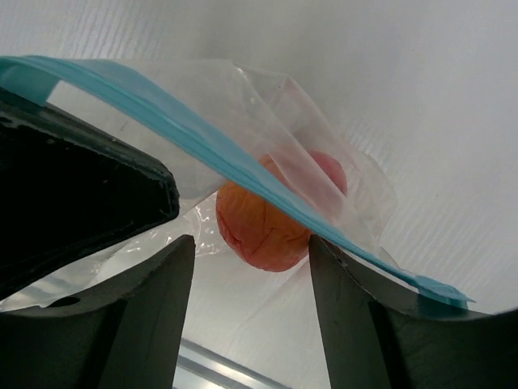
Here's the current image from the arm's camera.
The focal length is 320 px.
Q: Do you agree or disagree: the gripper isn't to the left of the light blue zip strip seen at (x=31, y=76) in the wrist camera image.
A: agree
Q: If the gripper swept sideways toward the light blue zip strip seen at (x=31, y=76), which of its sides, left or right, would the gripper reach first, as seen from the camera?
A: right
